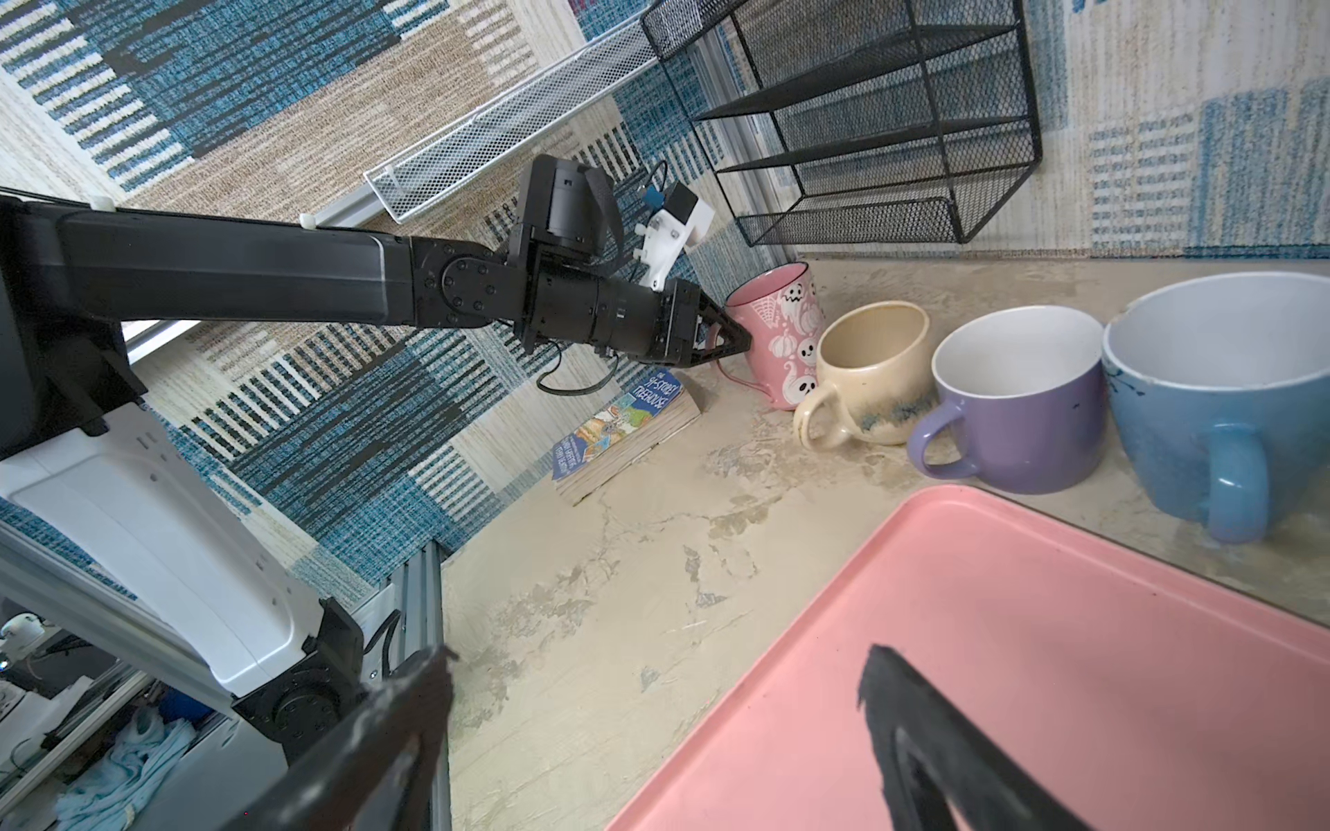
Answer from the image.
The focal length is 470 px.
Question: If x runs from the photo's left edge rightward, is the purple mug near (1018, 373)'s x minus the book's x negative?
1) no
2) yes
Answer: 1

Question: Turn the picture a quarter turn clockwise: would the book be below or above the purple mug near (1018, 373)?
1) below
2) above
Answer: 2

